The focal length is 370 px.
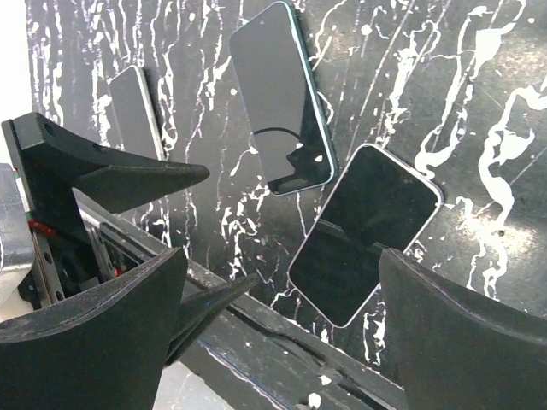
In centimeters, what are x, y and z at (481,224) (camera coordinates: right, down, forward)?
(13.3, 1.2, 23.1)

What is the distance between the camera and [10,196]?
13.5 centimetres

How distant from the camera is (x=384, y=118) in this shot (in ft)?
0.853

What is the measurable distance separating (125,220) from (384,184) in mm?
384

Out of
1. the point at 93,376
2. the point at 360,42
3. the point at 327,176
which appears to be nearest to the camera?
the point at 93,376

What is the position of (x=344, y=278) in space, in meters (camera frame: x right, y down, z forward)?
(0.058, 0.059, 0.296)

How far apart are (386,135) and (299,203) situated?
9.6 centimetres

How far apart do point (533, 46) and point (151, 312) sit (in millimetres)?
235

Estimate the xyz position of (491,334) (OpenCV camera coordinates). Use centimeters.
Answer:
(4.2, 2.5, 6.9)

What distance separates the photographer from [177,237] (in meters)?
0.444

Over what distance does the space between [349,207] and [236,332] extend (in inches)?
8.52

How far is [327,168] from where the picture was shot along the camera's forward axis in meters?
0.295

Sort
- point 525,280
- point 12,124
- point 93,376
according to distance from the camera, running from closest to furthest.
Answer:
point 93,376 < point 12,124 < point 525,280

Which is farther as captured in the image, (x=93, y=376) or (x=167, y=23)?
(x=167, y=23)

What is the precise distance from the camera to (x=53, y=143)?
0.630ft

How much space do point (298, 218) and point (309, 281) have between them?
5.6cm

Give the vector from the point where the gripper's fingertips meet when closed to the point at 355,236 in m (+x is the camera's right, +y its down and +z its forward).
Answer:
(0.059, 0.003, 0.133)

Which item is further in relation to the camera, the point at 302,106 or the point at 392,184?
the point at 302,106

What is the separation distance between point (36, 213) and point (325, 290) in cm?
21.6

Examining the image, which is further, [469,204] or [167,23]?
[167,23]

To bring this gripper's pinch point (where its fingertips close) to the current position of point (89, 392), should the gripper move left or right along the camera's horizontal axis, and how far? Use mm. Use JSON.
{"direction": "left", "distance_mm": 43}

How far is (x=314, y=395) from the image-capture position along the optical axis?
13.88 inches

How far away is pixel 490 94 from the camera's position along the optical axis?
0.709 ft

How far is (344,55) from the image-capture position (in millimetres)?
271

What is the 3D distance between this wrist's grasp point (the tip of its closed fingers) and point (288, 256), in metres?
0.193

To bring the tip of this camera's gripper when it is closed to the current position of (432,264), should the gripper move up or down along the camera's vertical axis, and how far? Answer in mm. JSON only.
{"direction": "down", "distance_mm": 20}

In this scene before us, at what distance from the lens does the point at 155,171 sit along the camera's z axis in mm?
247
